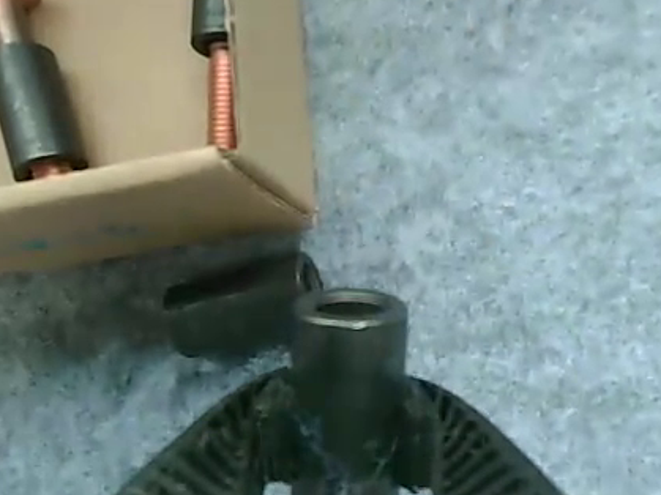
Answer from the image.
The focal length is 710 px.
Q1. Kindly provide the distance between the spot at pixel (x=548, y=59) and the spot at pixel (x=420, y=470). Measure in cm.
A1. 10.5

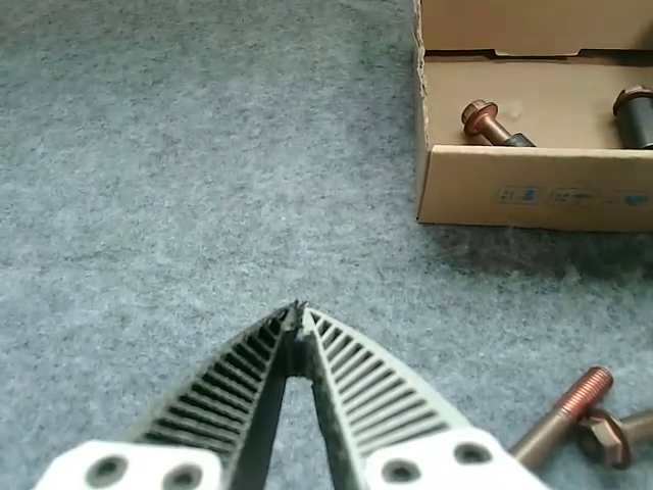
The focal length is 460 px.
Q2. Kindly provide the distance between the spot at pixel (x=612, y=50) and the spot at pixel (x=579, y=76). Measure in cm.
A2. 3.6

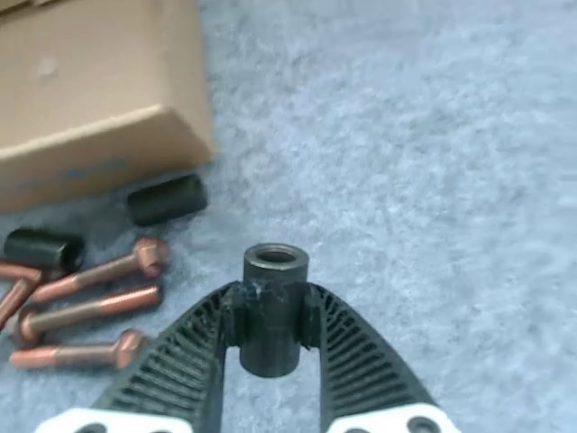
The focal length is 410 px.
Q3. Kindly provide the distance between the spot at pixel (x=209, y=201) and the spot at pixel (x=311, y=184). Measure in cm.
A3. 5.2

